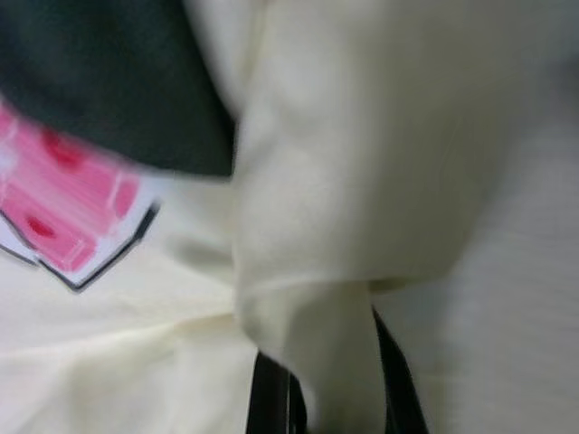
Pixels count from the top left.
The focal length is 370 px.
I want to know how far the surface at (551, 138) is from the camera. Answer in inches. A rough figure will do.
4 inches.
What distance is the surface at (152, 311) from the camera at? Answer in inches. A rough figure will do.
4 inches.
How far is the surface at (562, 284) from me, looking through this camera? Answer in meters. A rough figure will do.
0.11 meters.
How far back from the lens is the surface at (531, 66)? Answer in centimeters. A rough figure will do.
10 centimeters.
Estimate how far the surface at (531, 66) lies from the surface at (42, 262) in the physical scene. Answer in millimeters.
157 millimeters.
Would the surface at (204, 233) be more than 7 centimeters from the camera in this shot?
Yes.
